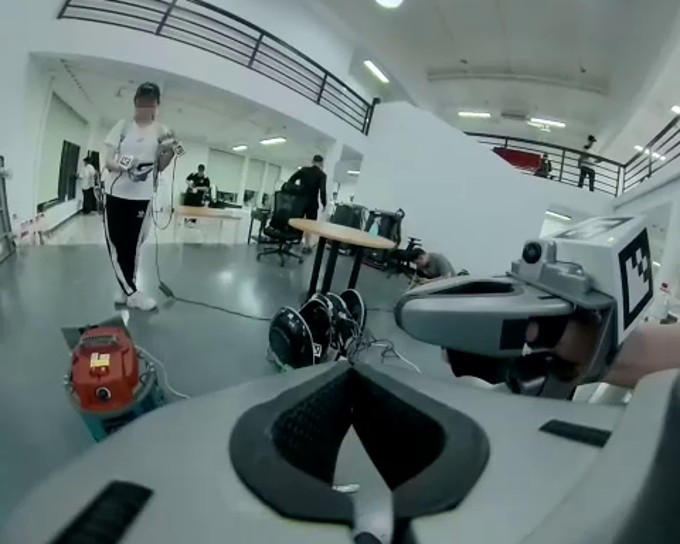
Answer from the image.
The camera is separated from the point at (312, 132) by 3.97 meters.
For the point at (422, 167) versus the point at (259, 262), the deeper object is the point at (422, 167).
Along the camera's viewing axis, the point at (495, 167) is 3.04 meters out.
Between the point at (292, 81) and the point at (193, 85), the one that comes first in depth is the point at (193, 85).
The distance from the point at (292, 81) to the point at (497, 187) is 4.24 meters.
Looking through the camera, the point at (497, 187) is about 3.07 meters away.
